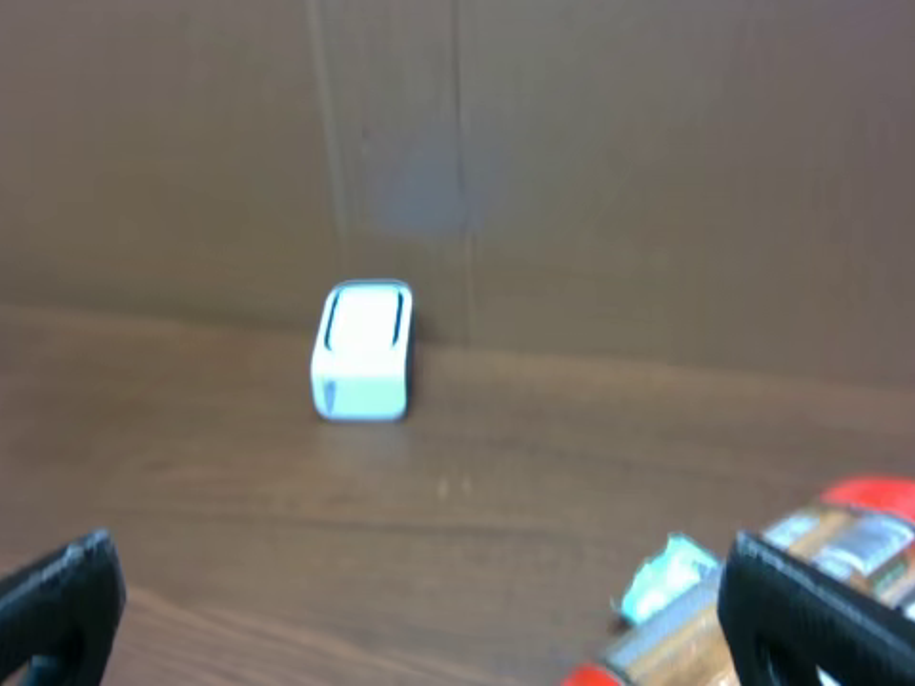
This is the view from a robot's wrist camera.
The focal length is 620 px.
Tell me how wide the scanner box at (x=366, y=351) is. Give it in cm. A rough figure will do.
~10 centimeters
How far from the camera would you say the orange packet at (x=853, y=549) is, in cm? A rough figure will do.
~33 centimeters
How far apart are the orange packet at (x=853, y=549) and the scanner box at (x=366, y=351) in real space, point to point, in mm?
~392 millimeters
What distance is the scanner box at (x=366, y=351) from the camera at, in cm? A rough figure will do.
~58 centimeters
